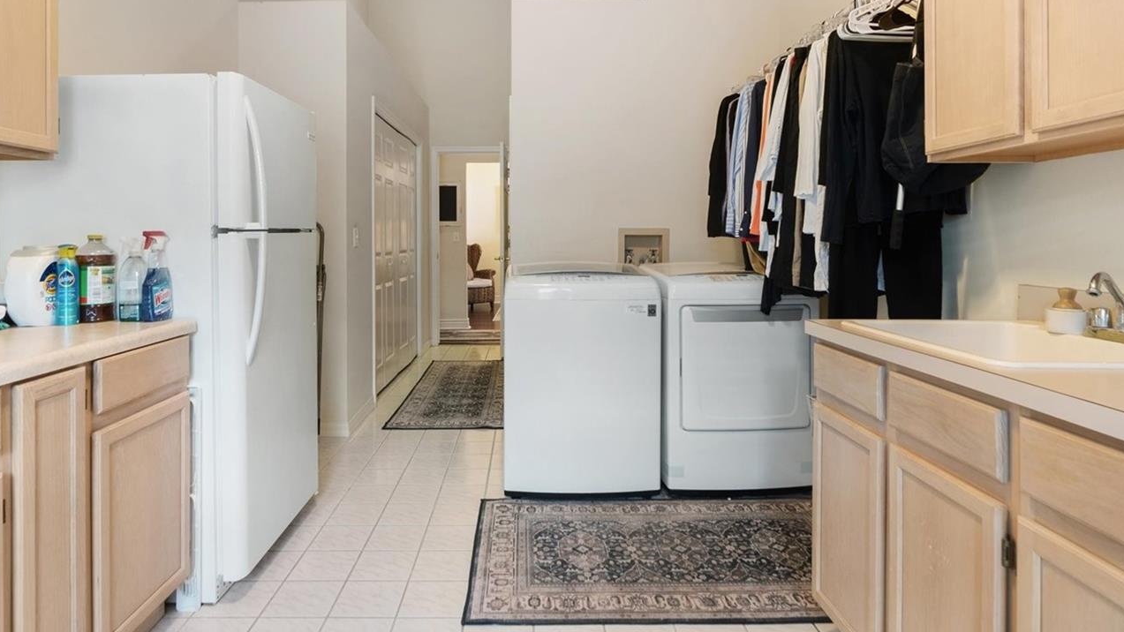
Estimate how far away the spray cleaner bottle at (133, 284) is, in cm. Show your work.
Endpoints: (136, 237), (126, 321)
True size ≈ 25.4 cm
Size in pixels = √((136 − 126)² + (321 − 237)²) = 85 px
Focal length ≈ 670 px
Depth = focal length × true size / size in pixels = 670 × 25.4 / 85 = 200.2 cm
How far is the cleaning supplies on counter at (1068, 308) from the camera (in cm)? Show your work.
Endpoints: (1066, 287), (1066, 334)
True size ≈ 11.8 cm
Size in pixels = 334 − 287 = 47 px
Depth = focal length × true size / size in pixels = 670 × 11.8 / 47 = 168.2 cm
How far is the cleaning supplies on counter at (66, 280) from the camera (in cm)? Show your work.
Endpoints: (66, 245), (66, 326)
True size ≈ 23.3 cm
Size in pixels = 326 − 245 = 81 px
Depth = focal length × true size / size in pixels = 670 × 23.3 / 81 = 192.7 cm
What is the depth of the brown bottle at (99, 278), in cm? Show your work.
Endpoints: (95, 233), (95, 322)
True size ≈ 26.1 cm
Size in pixels = 322 − 233 = 89 px
Depth = focal length × true size / size in pixels = 670 × 26.1 / 89 = 196.5 cm
